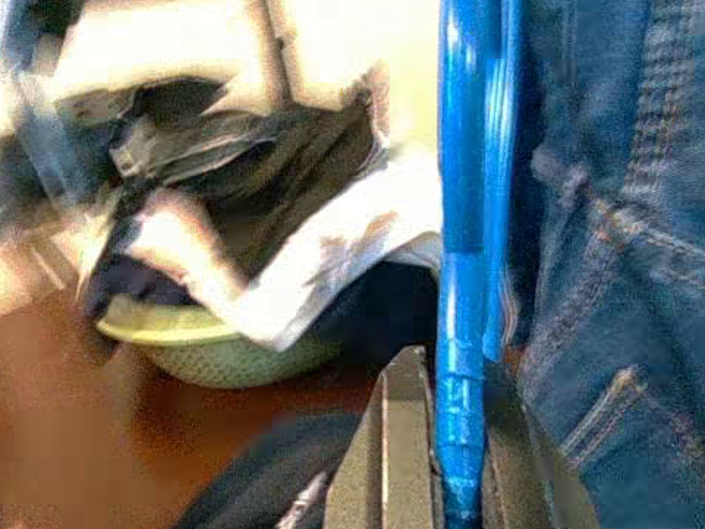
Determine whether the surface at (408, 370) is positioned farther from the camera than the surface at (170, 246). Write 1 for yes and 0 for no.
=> 0
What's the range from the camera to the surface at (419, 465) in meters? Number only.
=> 0.073
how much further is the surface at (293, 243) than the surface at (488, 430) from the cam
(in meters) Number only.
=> 0.362
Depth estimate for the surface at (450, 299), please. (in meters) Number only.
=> 0.083
